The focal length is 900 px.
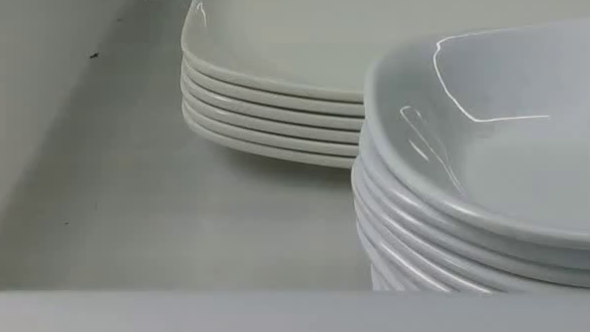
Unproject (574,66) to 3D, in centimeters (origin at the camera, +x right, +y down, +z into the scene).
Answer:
(9.3, -3.3, 29.6)

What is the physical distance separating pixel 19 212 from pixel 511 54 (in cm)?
23.4

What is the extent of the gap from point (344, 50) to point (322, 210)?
0.265 feet

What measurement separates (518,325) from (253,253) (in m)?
0.245

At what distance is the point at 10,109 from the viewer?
0.429 m

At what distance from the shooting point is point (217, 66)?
38.4 centimetres

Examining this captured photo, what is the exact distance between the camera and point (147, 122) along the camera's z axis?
1.548 ft

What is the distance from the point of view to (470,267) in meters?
0.237

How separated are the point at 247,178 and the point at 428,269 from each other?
0.609 ft

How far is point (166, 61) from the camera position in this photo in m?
0.527

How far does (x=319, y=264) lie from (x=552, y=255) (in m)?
0.159

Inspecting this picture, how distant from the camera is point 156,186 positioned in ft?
1.388

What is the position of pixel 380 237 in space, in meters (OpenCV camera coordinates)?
(0.025, 0.021, 0.263)

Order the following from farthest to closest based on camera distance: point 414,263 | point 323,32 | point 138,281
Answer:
1. point 323,32
2. point 138,281
3. point 414,263

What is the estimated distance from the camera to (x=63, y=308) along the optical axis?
5.79 inches

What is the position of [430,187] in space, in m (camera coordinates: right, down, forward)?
(0.036, 0.006, 0.236)

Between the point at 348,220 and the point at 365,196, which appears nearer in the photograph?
the point at 365,196

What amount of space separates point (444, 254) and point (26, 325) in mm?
127

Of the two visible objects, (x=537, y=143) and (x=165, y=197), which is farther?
(x=165, y=197)

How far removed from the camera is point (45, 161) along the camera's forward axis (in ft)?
1.462

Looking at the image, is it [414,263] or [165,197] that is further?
[165,197]

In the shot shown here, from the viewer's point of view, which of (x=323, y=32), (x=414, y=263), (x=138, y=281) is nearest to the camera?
(x=414, y=263)

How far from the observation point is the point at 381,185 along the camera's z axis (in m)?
0.254
